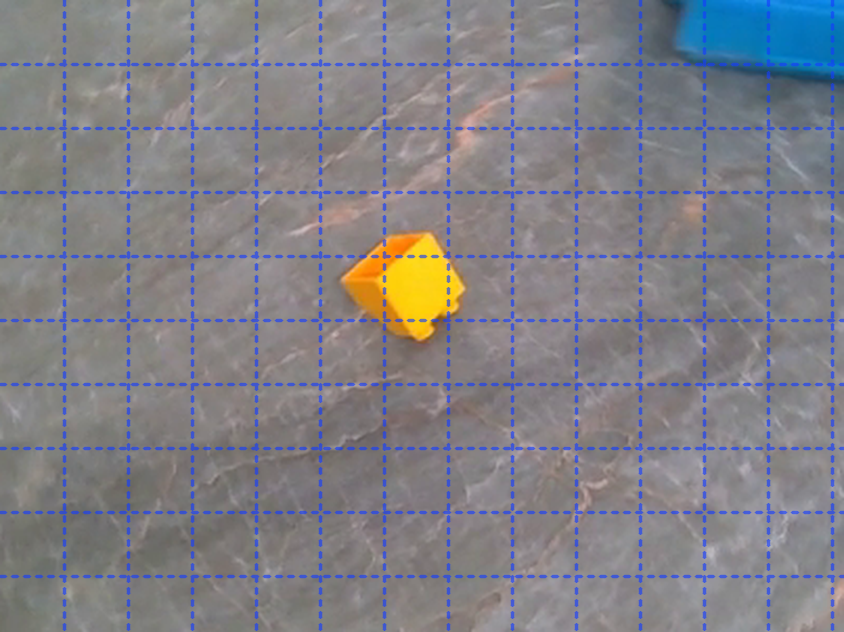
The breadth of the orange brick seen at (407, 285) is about 3.9 centimetres.
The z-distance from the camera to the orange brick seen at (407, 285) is 32.6 centimetres.
